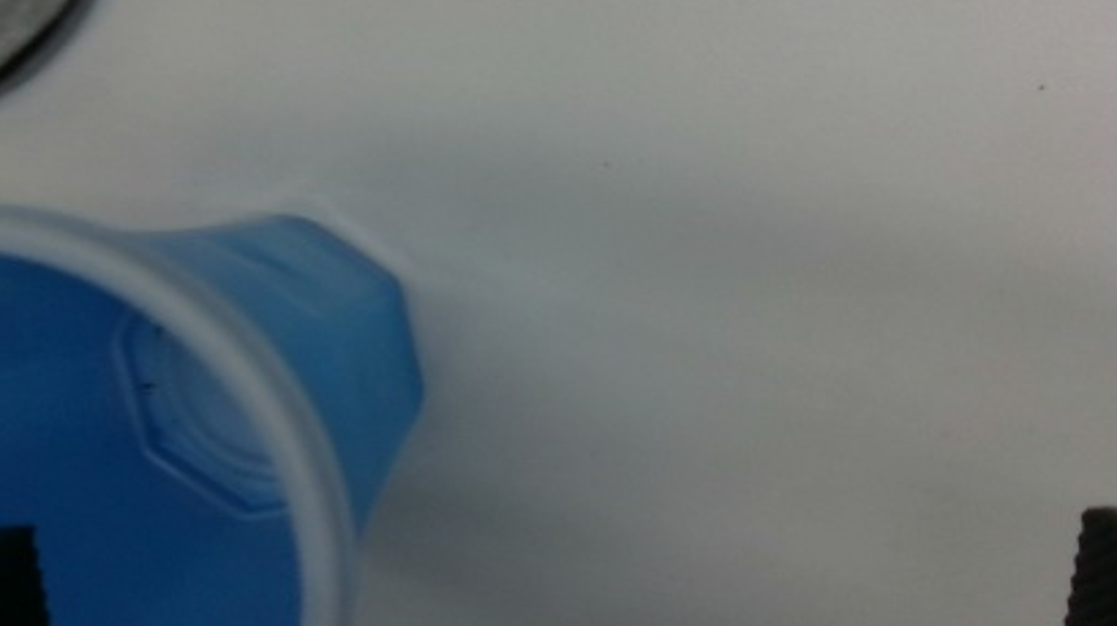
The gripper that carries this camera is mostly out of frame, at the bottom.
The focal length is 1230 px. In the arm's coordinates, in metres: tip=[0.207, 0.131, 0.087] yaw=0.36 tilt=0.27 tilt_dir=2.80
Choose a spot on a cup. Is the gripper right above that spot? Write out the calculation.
Cup: at (14, 368)
Going straight down, the gripper lands at: (661, 402)
Gap right in the image: about -0.089 m
Gap up in the image: about 0.008 m
Image right, in the arm's axes = (cos(yaw), sin(yaw)) = (cos(0.36), sin(0.36)) = (0.936, 0.352)
Image up, in the arm's axes = (-sin(yaw), cos(yaw)) = (-0.352, 0.936)
Move = gap right * image right + gap up * image up = -0.089 * (0.936, 0.352) + 0.008 * (-0.352, 0.936) = (-0.086, -0.024) m
Target = tip + move = (0.207, 0.131) + (-0.086, -0.024) = (0.121, 0.107) m
Length of the move = sqrt((-0.086)^2 + (-0.024)^2) = 0.089 m
Lined up (within 0.02 m)? 0.089 >= 0.02, so no
